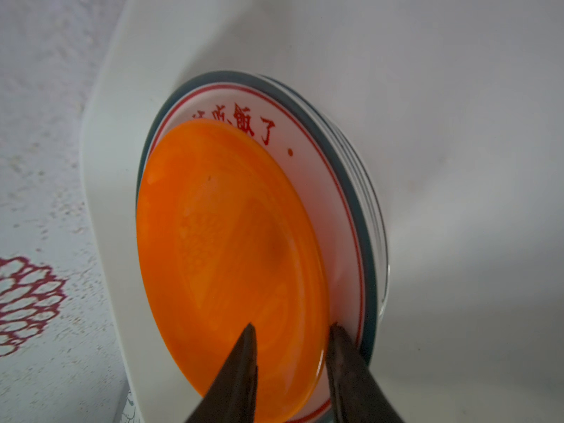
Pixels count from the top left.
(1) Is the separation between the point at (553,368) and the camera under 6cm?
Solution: No
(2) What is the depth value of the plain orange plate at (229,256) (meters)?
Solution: Roughly 0.138m from the viewpoint.
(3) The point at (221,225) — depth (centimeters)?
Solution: 13.9cm from the camera.
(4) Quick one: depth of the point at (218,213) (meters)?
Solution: Roughly 0.138m.
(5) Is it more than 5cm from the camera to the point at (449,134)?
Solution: Yes
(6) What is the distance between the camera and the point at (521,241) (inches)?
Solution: 3.5in or so.
